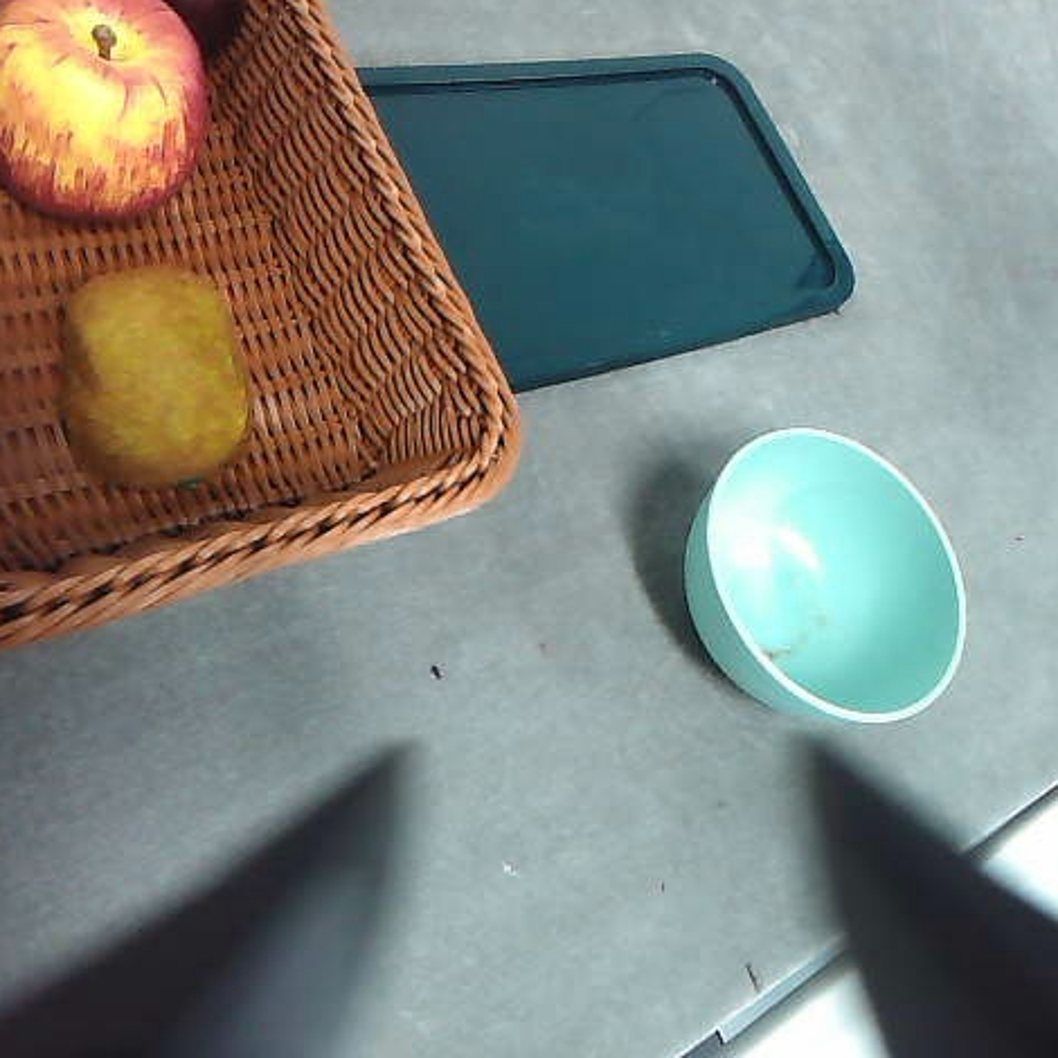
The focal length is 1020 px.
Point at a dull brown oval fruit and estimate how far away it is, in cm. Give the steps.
Pixel: (154, 381)
Edges: (156, 266), (156, 487)
Size in pixels = 487 - 266 = 221 px
Physical size: about 6.8 cm
Depth = focal length * physical size / size in pixels = 1020 * 6.8 / 221 = 31.4 cm
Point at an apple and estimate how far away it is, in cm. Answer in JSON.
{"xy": [93, 95], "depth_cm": 30.8}
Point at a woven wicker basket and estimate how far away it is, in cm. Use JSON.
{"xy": [381, 336], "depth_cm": 36.8}
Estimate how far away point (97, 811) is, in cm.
30.3
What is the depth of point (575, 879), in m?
0.358
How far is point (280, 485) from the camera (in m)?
0.357
